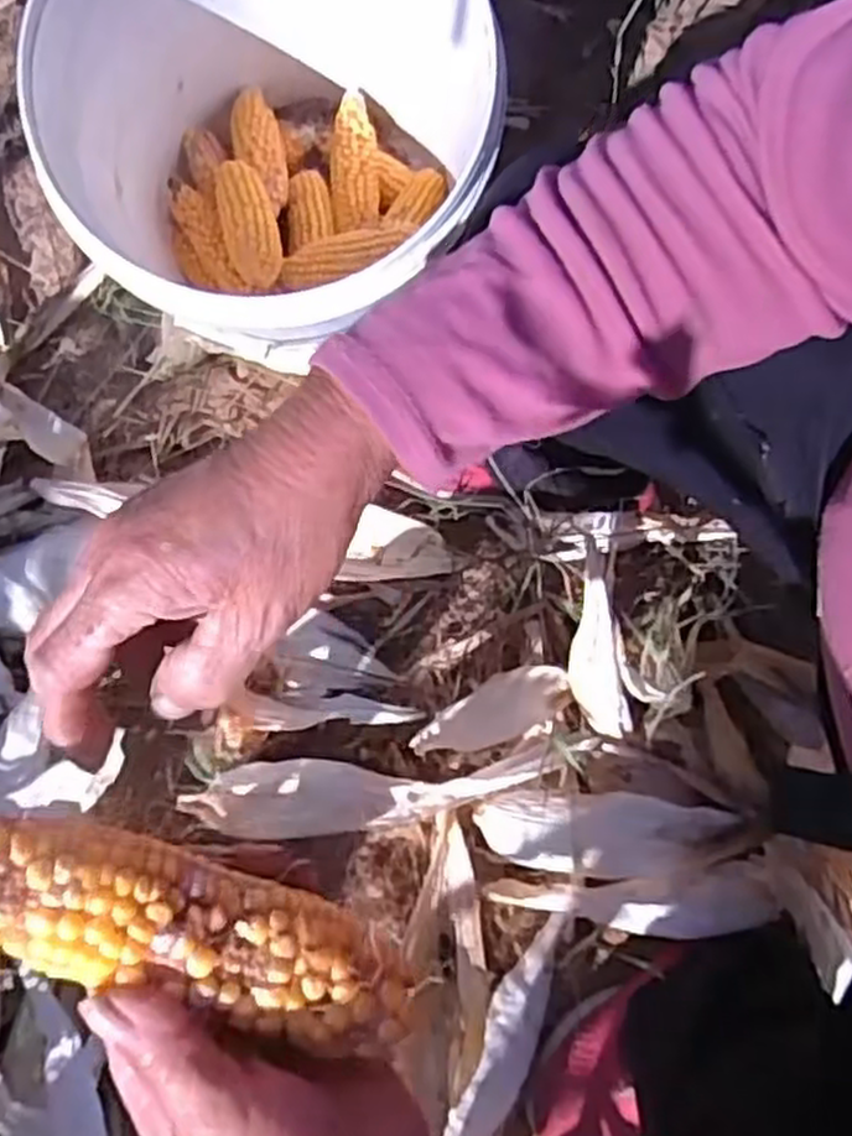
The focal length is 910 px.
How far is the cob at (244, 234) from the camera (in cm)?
80.8
